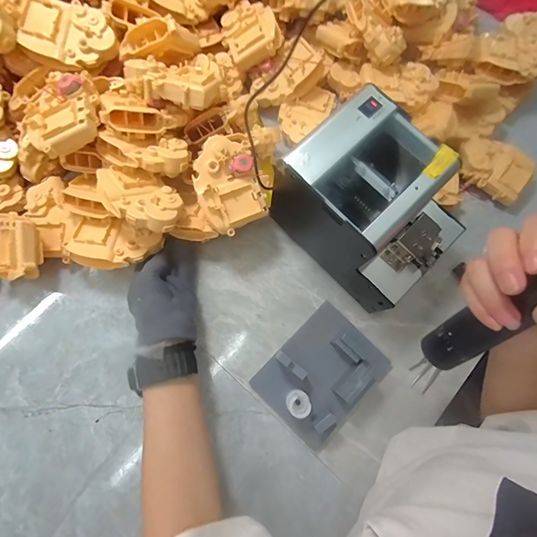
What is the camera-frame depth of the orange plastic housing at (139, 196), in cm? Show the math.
Edge pixels: (95, 173), (181, 213)
Physical span across the view ≈ 10.4 cm
Span in pixels = √((181 - 95)² + (213 - 173)²) = 95 px
Focal length ≈ 320 px
Distance from the camera = focal length × physical span / span in pixels = 320 × 10.4 / 95 = 35.0 cm
